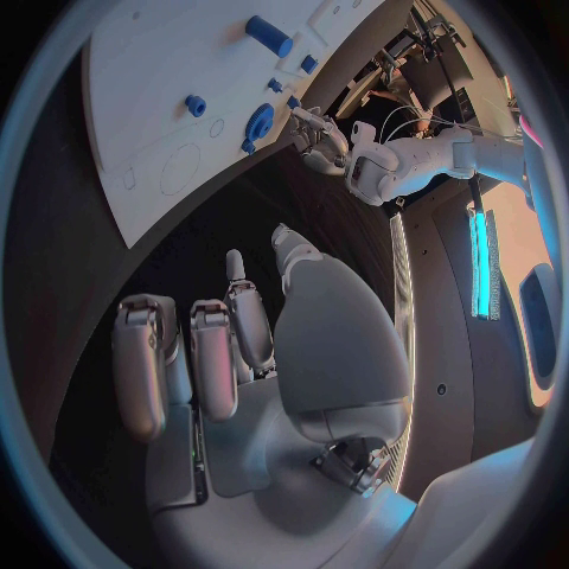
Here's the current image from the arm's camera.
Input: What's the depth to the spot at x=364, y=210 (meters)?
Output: The depth is 1.638 meters.
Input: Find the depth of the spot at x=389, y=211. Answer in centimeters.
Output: 248.8 centimeters or so.
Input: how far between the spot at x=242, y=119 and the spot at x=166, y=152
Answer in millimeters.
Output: About 123 millimeters.
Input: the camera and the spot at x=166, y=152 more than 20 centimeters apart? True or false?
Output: false
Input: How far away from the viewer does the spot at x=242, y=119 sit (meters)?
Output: 0.180 meters.
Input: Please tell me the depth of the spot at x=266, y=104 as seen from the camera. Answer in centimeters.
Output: 19.2 centimeters or so.
